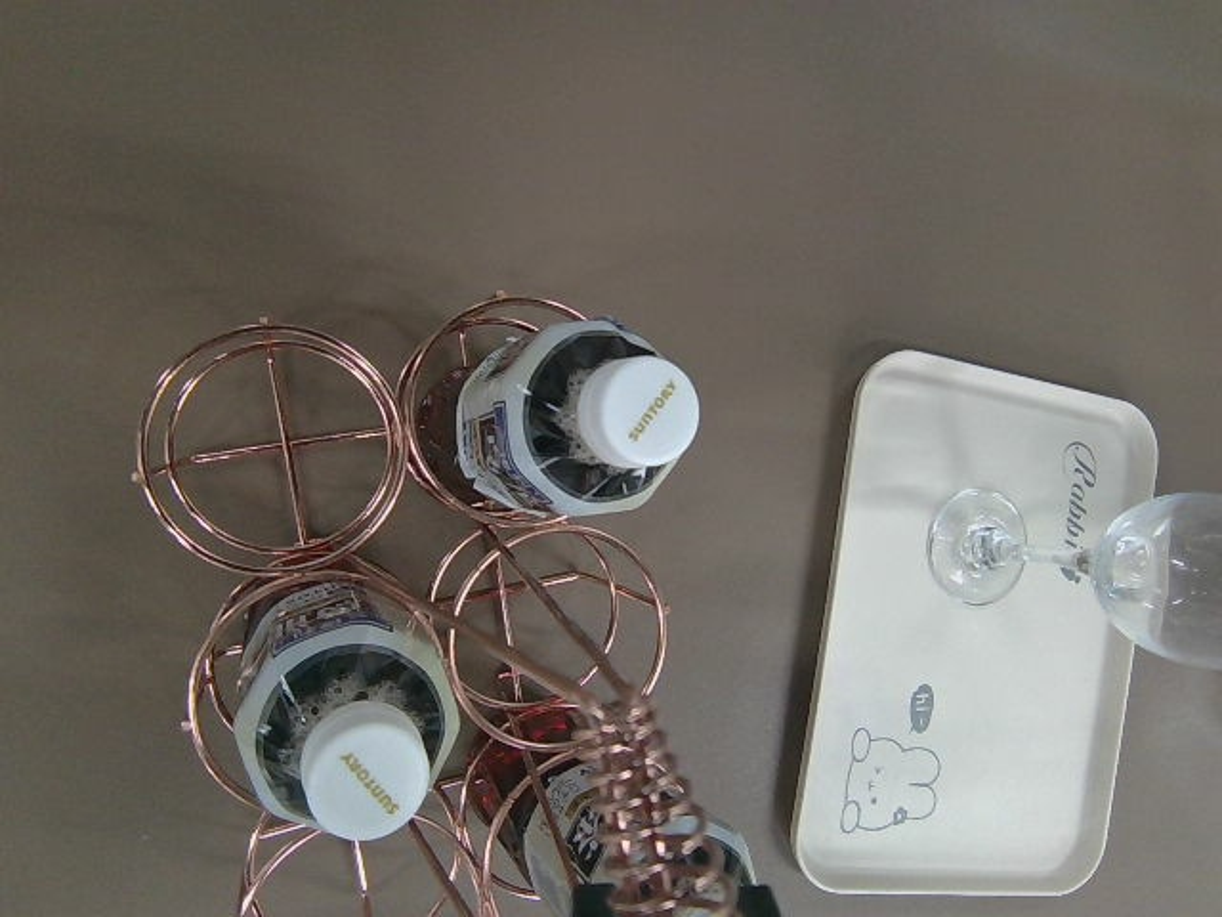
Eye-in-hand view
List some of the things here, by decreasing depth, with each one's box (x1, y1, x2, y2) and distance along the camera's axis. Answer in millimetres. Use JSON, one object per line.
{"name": "white rectangular tray", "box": [792, 352, 1157, 894], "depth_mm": 529}
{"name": "copper wire bottle rack", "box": [134, 294, 735, 917], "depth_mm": 455}
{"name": "clear wine glass", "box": [928, 489, 1222, 669], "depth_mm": 380}
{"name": "bottle with white cap", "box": [456, 319, 699, 516], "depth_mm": 284}

